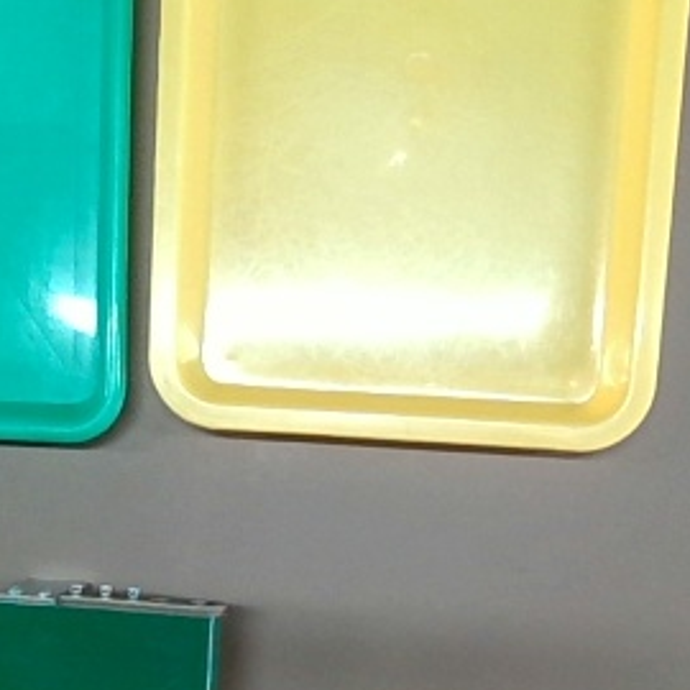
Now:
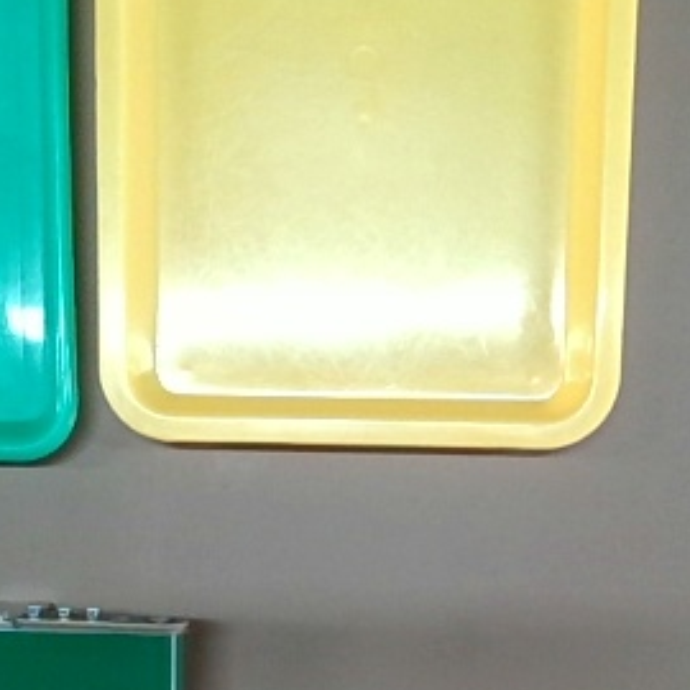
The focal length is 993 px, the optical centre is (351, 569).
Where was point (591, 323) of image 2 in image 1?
[630, 330]
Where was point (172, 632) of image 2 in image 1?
[211, 615]
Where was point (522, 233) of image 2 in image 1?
[565, 241]
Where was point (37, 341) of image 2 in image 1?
[86, 328]
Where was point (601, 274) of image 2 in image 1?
[642, 283]
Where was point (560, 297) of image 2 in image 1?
[600, 304]
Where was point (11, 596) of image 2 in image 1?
[50, 575]
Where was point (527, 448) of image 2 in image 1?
[563, 450]
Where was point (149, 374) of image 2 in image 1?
[195, 362]
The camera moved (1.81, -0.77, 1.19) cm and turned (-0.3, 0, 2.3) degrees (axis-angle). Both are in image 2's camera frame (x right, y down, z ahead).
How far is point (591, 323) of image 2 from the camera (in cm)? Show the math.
Match in image 1: (630, 330)
Lens distortion: small
Corrected for the turn = (630, 330) rotated by (0.3, 0, -2.3) degrees = (620, 313)
Disparity in x = 620 - 591 = 29 px
Pixels from centre = 620 - 351 = 269 px
Depth = (focal length * move right - pixels from centre * move ahead) / disparity = (993 * 1.81 - 269 * 1.19) / 29 = (1797.33 - 320.11) / 29 = 1477.22 / 29 = 50.9 cm
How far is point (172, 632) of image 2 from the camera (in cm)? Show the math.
Match in image 1: (211, 615)
Lens distortion: small
Corrected for the turn = (211, 615) rotated by (0.3, 0, -2.3) degrees = (213, 615)
Disparity in x = 213 - 172 = 41 px
Pixels from centre = 213 - 351 = -138 px
Depth = (focal length * move right - pixels from centre * move ahead) / disparity = (993 * 1.81 - (-138) * 1.19) / 41 = (1797.33 - (-164.22)) / 41 = 1961.55 / 41 = 47.8 cm
